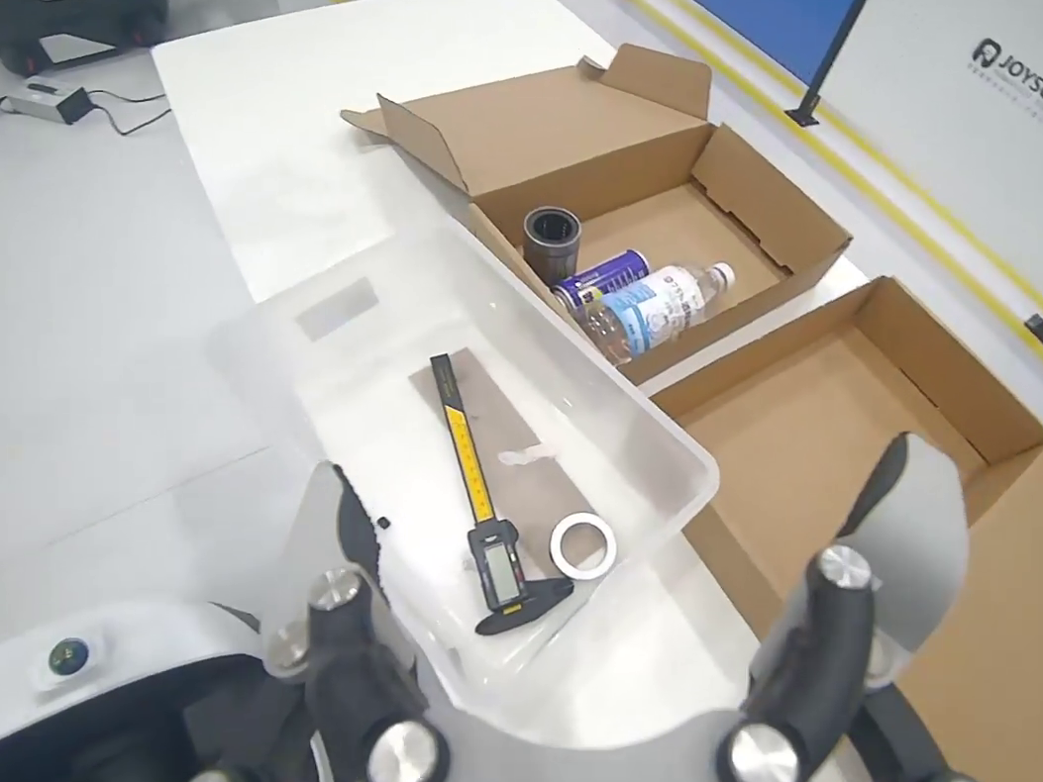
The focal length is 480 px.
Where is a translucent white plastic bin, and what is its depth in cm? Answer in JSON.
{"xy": [411, 299], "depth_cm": 40.5}
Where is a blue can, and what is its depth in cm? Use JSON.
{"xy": [622, 270], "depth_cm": 43.8}
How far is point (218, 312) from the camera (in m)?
1.270
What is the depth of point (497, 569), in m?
0.334
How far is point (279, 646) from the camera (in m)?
0.080
